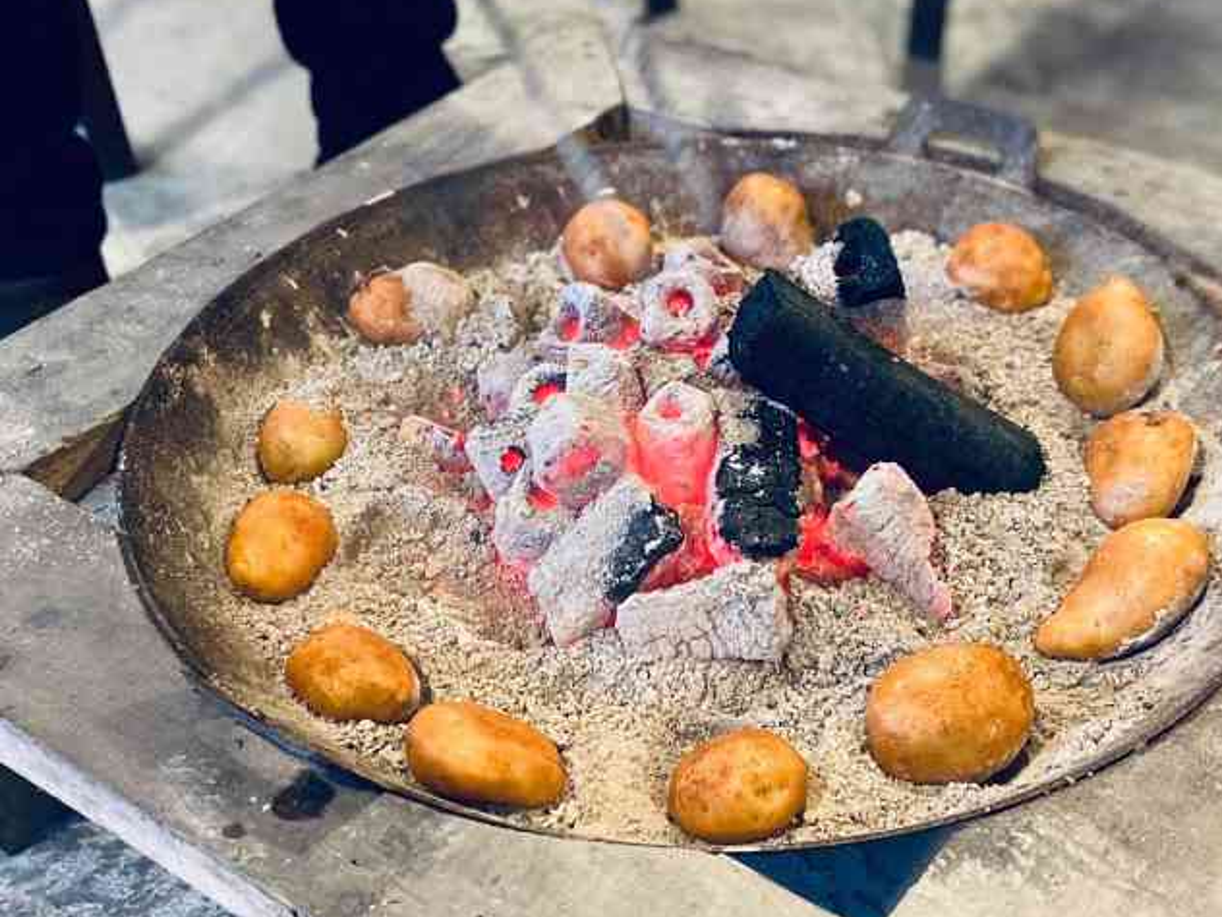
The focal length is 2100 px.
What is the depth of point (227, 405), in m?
1.12
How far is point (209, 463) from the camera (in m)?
1.09
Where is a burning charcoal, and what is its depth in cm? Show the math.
Pixel: (876, 395)
Edge pixels: (737, 318), (1031, 488)
Apparent size = sqrt((1031 - 737)^2 + (488 - 318)^2) = 340 px
Physical size ≈ 17.0 cm
Depth = focal length * physical size / apparent size = 2100 * 17.0 / 340 = 105.0 cm
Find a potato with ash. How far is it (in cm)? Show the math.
Pixel: (1130, 591)
Edge pixels: (1048, 656), (1203, 532)
Apparent size = sqrt((1203 - 1048)^2 + (656 - 532)^2) = 198 px
Physical size ≈ 9.4 cm
Depth = focal length * physical size / apparent size = 2100 * 9.4 / 198 = 99.7 cm
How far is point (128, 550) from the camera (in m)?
0.99
